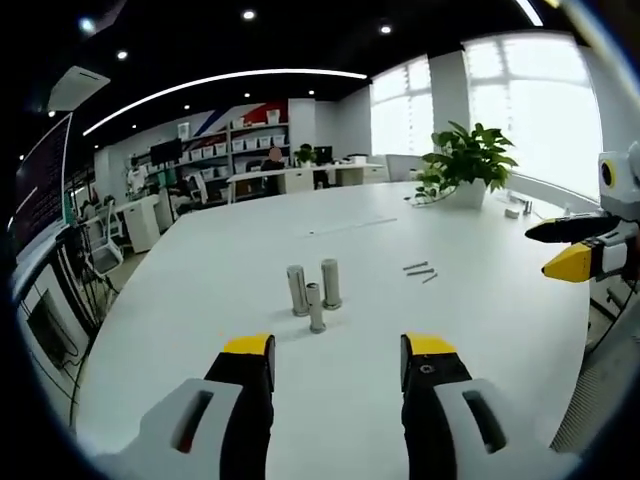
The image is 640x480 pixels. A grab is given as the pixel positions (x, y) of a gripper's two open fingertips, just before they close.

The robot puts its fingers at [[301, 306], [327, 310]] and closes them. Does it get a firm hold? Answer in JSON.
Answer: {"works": true}

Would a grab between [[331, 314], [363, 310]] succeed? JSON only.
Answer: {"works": false, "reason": "misses"}

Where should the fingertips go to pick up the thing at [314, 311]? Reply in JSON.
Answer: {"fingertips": [[299, 310], [330, 307]]}

